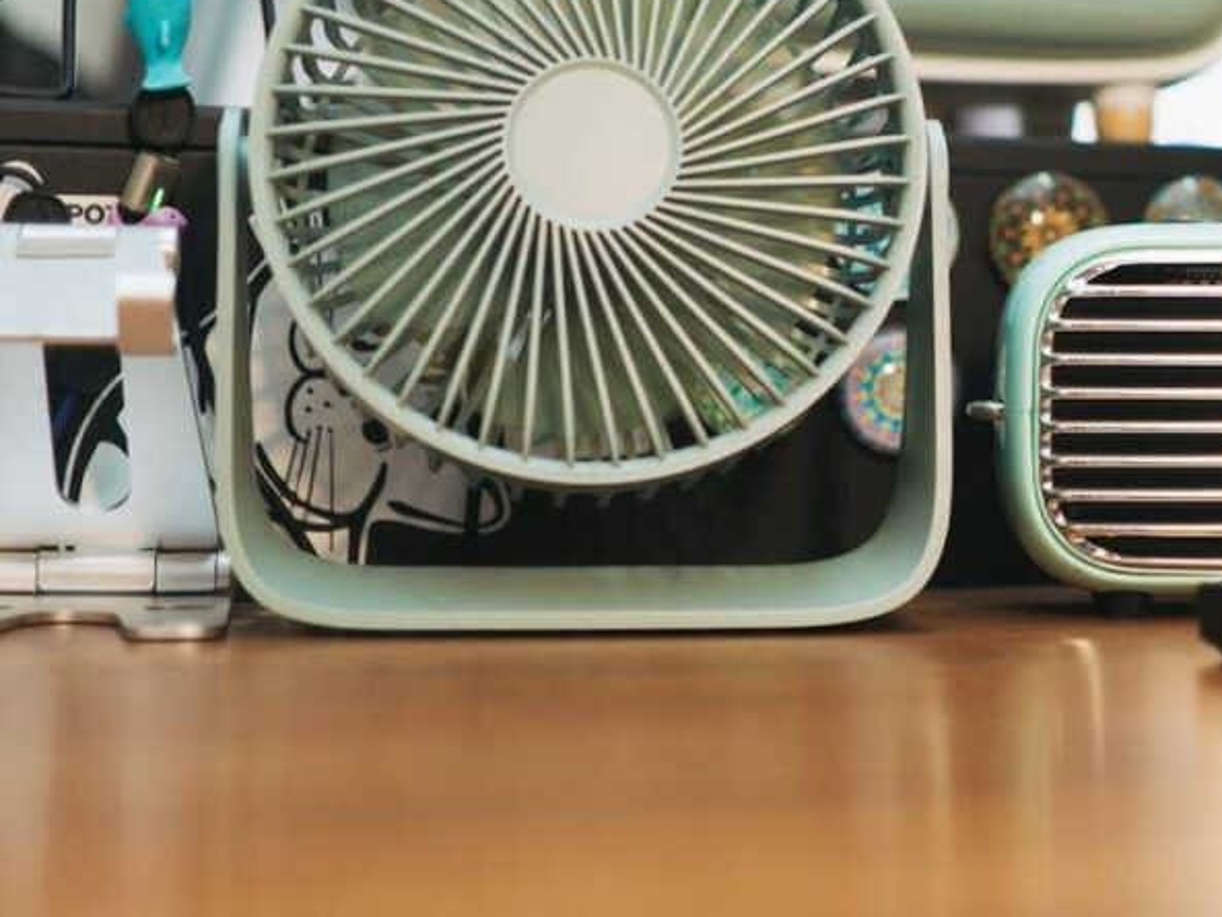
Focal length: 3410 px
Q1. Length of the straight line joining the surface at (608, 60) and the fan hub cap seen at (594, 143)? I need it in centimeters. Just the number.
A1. 2.3

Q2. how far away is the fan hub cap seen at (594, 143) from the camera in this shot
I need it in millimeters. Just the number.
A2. 895

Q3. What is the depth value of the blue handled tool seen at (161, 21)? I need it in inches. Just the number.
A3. 38.5

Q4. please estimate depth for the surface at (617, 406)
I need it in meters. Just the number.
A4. 0.911

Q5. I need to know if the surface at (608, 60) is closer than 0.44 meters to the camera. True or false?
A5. False.

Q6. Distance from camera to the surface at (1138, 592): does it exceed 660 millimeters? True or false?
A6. True.

